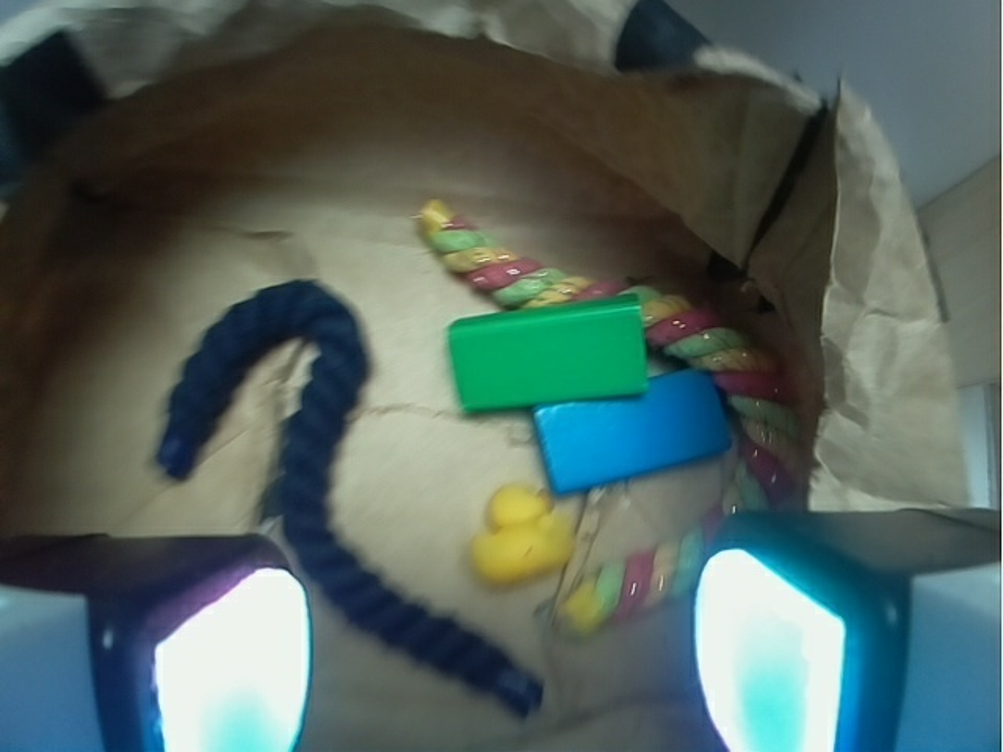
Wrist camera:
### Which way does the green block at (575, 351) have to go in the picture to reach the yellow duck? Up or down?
Down

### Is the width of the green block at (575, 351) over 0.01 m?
Yes

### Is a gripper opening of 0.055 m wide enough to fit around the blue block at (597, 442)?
Yes

